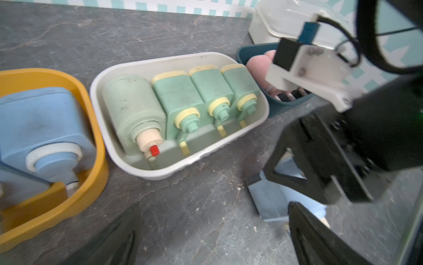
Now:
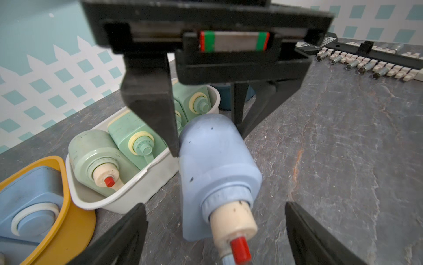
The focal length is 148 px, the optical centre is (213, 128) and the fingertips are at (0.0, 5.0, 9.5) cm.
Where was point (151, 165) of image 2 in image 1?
[203, 154]
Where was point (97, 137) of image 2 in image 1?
[148, 91]
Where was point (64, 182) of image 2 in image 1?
[94, 124]
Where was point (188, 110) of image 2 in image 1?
[235, 105]
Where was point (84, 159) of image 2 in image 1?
[136, 116]
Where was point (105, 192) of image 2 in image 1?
[130, 150]
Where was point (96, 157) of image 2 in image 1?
[148, 119]
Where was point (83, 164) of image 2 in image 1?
[133, 122]
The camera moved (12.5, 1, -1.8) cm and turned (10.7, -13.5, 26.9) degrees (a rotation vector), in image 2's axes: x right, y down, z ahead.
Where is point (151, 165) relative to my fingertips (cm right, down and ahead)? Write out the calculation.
Same point in image 1: (203, 154)
Lens distortion: small
With the camera's turn undone = (203, 154) rotated by (-10.7, 13.5, -26.9) degrees = (258, 177)
Shift in x = 258 - 151 = 107 px
Pixels from centre = 258 - 213 = 45 px
Depth = (focal length * move right - pixels from centre * move ahead) / shift = (148 * 12.5 - 45 * (-1.8)) / 107 = (1850 - (-81)) / 107 = 1931 / 107 = 18.0 cm
Right of the camera: about -7.6 cm
Down from the camera: about 4.2 cm
From the fingertips = (right, down, depth) - fingertips = (-7.6, 4.2, 18.0) - (0.0, 5.0, 9.5) = (-7.6, -0.8, 8.5) cm
Between the fingers? no
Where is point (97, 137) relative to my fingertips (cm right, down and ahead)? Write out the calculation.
Same point in image 1: (148, 91)
Lens distortion: small
With the camera's turn undone = (148, 91) rotated by (-10.7, 13.5, -26.9) degrees = (183, 143)
Shift in x = 183 - 97 = 86 px
Pixels from centre = 183 - 213 = -30 px
Depth = (focal length * move right - pixels from centre * move ahead) / shift = (148 * 12.5 - (-30) * (-1.8)) / 86 = (1850 - 54) / 86 = 1796 / 86 = 20.9 cm
Right of the camera = (x - centre x) * depth / focal length = (97 - 213) * 20.9 / 148 = -16.4 cm
Down from the camera = (y - centre y) * depth / focal length = (137 - 128) * 20.9 / 148 = 1.3 cm
From the fingertips = (right, down, depth) - fingertips = (-16.4, 1.3, 20.9) - (0.0, 5.0, 9.5) = (-16.4, -3.7, 11.4) cm
Between the fingers? no
